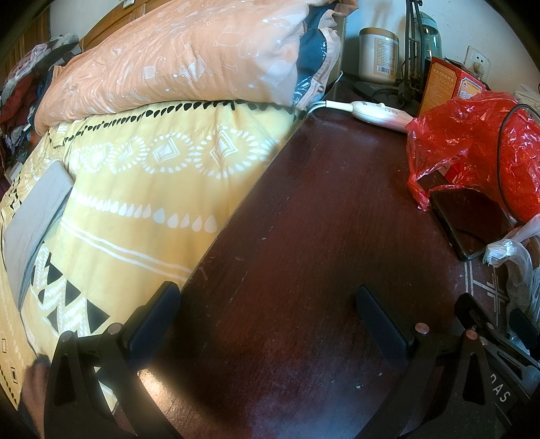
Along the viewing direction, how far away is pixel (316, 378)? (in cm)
8.1 cm.

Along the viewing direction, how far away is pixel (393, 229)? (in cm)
13.7 cm.

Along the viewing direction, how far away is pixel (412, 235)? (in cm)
13.2 cm.

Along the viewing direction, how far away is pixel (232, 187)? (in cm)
21.6 cm.

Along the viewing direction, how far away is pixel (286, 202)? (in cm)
15.6 cm.

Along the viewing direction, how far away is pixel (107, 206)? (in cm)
24.3 cm.

